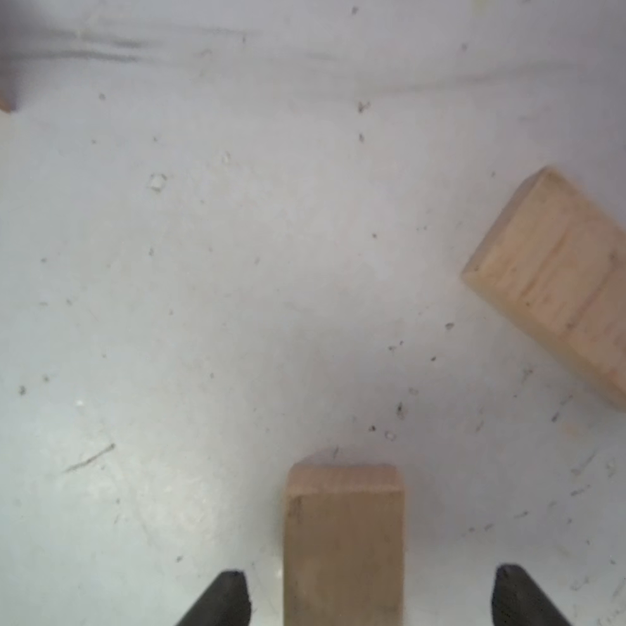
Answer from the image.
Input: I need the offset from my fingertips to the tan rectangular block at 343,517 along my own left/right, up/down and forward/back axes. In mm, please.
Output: Left 6 mm, up 14 mm, forward 8 mm.
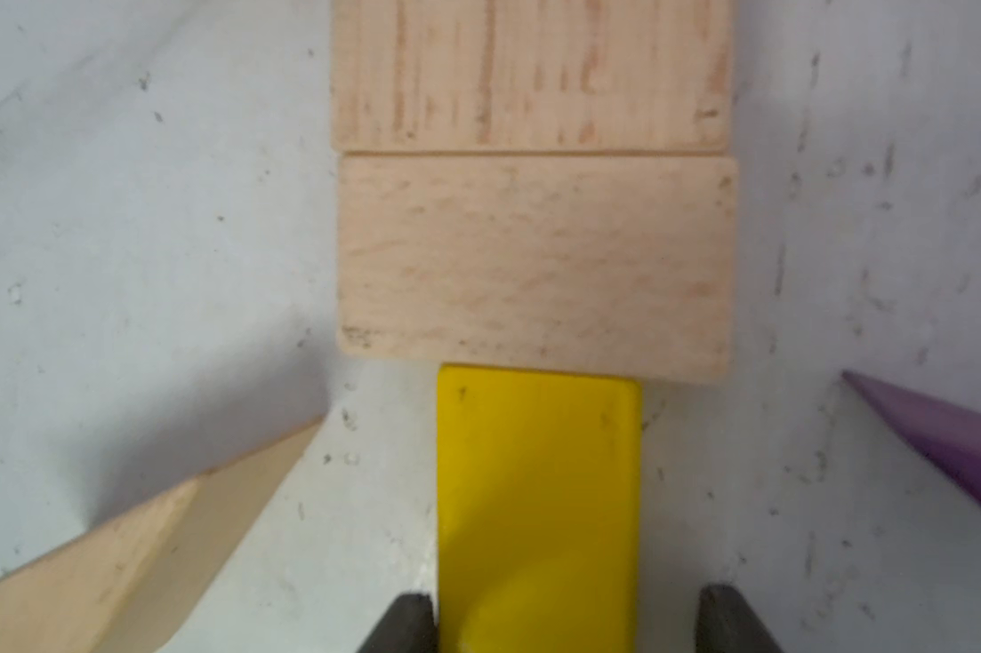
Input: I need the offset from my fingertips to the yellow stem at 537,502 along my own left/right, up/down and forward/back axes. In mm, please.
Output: Left 4 mm, up 20 mm, forward 5 mm.
